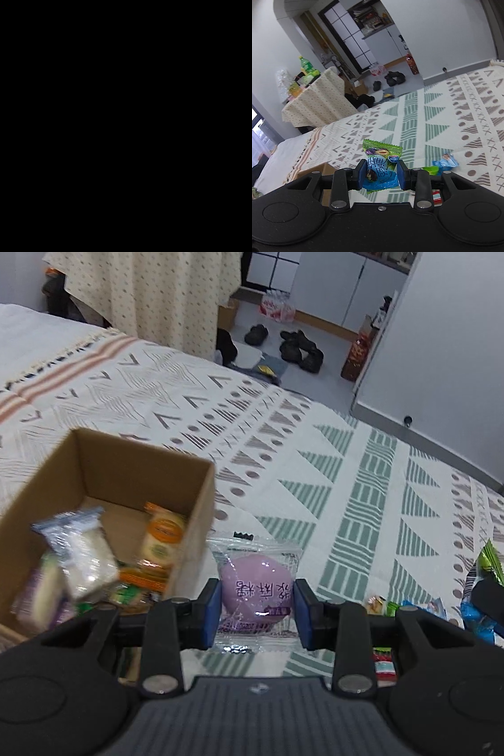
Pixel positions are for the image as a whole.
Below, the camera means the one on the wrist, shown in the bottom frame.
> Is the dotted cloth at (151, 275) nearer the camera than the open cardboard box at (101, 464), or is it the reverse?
The open cardboard box is closer to the camera.
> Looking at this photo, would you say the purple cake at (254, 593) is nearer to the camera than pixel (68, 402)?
yes
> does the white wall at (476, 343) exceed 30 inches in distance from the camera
yes
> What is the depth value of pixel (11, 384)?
Pixel (11, 384) sits about 0.48 metres away.
